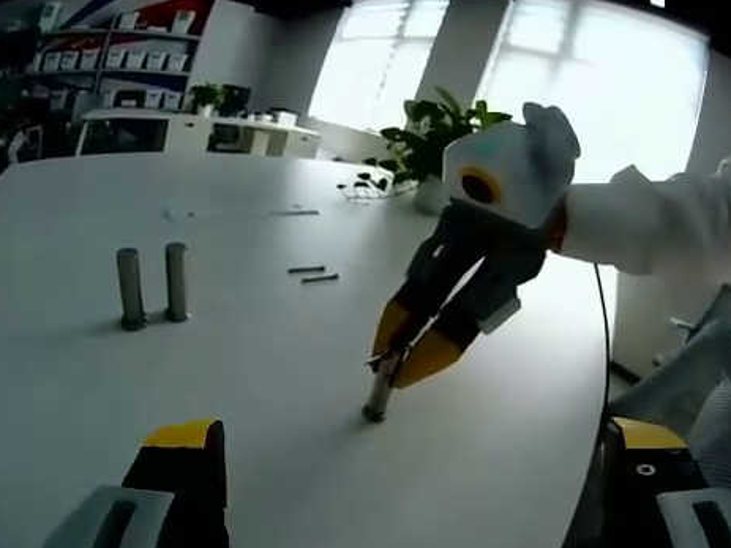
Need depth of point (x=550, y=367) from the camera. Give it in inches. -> 13.5 in.
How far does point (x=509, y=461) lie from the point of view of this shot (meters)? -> 0.208 m.
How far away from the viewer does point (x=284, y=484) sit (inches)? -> 6.4 in.
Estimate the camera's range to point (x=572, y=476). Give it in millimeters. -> 196 mm.
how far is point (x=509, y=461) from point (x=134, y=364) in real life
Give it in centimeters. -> 29.4 cm.
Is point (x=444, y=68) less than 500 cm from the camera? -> Yes.
